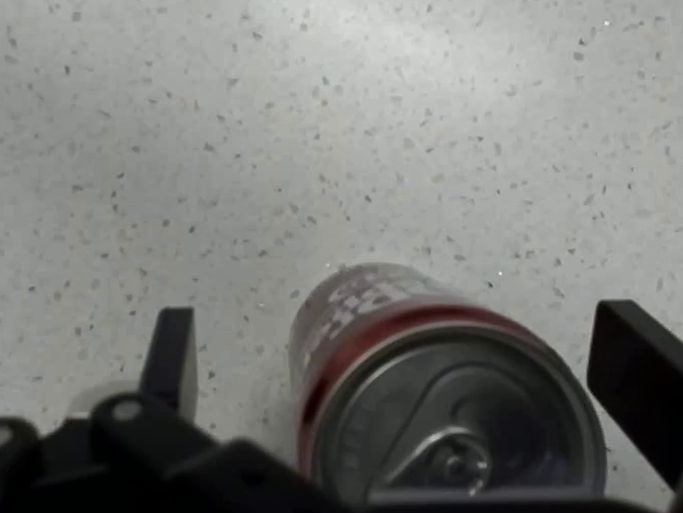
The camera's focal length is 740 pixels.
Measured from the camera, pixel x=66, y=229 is 24cm away.
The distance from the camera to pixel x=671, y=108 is 26cm.
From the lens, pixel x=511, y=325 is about 15cm away.
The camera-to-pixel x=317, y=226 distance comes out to 24cm.
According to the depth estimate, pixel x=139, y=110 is 24cm from the camera.
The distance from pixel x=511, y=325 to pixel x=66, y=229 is 15cm.
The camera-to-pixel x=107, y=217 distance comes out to 24cm.
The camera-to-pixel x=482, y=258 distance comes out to 25cm.
